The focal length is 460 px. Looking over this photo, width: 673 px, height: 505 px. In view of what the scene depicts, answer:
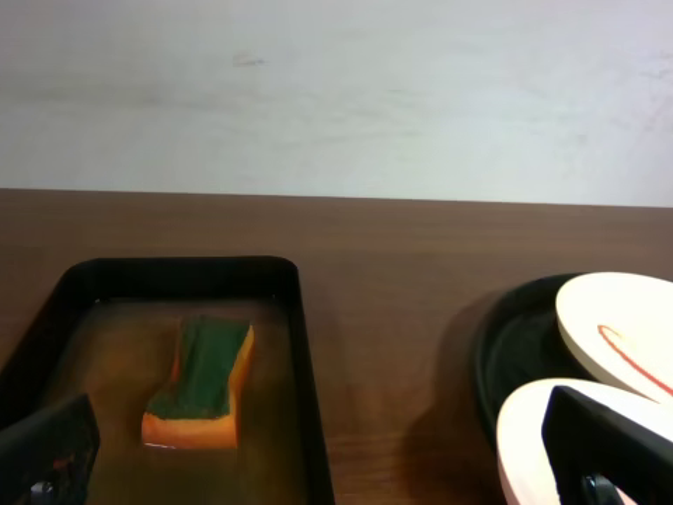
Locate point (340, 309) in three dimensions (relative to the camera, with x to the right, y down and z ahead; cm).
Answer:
(0.3, 5.1, 40.6)

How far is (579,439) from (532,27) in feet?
1.92

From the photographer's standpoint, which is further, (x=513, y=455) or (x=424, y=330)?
(x=424, y=330)

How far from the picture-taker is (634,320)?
0.42 meters

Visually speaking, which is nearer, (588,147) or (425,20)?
(425,20)

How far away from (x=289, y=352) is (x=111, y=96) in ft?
1.30

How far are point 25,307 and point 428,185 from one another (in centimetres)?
49.0

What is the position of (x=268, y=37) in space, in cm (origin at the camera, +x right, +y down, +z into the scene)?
(-7.9, -24.8, 52.1)

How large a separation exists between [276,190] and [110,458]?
415mm

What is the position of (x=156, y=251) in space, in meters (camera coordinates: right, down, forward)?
(-0.188, -0.001, 0.469)

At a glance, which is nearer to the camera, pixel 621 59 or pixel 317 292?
pixel 317 292

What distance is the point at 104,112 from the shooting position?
541 mm

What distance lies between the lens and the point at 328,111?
571 mm

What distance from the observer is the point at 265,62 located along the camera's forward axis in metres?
0.53

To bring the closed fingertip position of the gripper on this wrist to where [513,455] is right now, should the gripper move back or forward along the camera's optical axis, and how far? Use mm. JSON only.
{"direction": "forward", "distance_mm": 154}

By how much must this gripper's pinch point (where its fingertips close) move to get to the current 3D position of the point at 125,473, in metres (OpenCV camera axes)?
(-0.115, 0.091, 0.156)

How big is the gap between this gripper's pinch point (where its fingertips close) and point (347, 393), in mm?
236

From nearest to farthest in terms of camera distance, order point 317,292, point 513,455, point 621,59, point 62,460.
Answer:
1. point 62,460
2. point 513,455
3. point 317,292
4. point 621,59

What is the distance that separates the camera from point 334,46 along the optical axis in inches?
21.01

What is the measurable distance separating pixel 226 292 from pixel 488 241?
0.32 meters

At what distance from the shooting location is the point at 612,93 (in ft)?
1.97

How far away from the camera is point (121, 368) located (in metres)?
0.32

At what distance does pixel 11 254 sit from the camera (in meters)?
0.44

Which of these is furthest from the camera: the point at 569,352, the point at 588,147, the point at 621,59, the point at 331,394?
the point at 588,147

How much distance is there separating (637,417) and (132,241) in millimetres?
469

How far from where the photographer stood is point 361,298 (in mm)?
424

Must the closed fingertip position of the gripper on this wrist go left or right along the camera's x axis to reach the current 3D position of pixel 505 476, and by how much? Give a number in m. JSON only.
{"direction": "right", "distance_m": 0.087}
